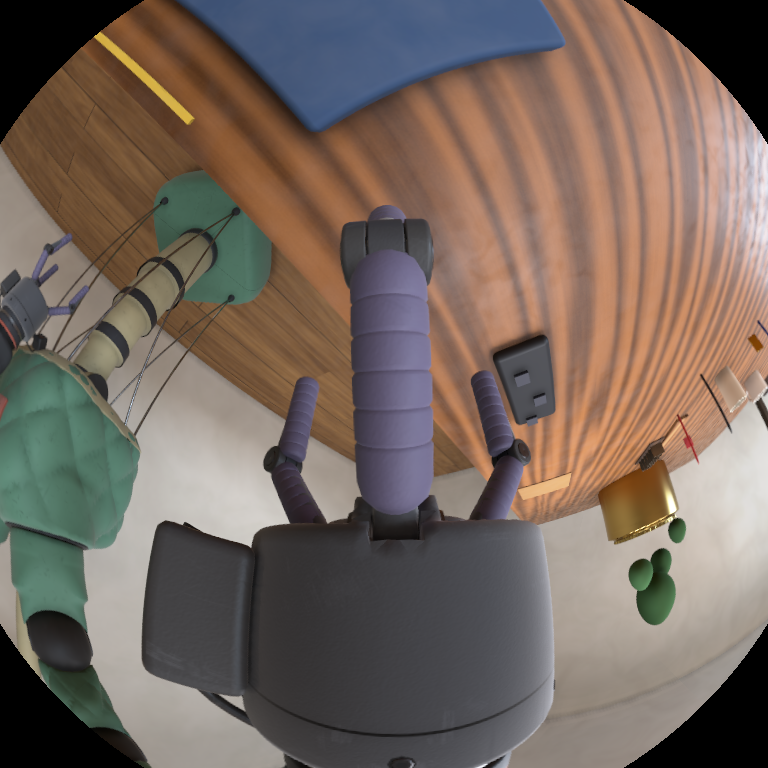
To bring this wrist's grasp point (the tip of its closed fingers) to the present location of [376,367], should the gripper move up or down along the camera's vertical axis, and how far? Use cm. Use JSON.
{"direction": "down", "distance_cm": 1.9}

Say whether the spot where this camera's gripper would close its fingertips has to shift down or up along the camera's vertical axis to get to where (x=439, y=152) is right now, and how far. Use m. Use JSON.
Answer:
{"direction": "up", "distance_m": 0.165}

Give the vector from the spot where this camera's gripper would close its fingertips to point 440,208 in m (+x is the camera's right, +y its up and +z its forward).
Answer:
(0.045, 0.132, 0.071)

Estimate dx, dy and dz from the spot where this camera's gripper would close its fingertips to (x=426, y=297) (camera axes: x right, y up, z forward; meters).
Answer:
(0.003, -0.007, -0.086)

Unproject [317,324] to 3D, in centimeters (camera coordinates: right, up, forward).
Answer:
(-31.4, 28.1, 124.2)

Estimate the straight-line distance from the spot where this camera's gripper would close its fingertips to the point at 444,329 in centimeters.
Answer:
19.5

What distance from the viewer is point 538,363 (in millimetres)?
323

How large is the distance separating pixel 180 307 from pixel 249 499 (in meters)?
1.156

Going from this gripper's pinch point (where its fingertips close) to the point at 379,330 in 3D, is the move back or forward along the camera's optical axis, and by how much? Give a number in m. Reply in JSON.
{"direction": "back", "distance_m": 0.090}

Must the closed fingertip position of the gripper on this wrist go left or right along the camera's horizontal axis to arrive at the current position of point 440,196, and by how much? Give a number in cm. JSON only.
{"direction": "right", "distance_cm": 4.4}

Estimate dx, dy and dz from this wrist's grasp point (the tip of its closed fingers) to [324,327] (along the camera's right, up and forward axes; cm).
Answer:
(-28.7, 24.7, 112.6)

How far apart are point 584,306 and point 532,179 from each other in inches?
6.95

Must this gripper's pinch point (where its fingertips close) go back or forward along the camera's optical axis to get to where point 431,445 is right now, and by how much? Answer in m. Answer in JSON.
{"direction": "back", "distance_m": 0.086}

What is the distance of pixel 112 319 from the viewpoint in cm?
38.5

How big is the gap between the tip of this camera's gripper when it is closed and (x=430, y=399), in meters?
0.090

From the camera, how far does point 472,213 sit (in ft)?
0.664

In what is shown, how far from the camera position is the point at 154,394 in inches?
42.52

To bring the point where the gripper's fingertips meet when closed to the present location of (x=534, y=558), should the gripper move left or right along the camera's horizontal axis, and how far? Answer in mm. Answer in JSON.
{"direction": "right", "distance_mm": 26}

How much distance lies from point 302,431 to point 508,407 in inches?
15.58

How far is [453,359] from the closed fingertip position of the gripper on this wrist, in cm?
23.3
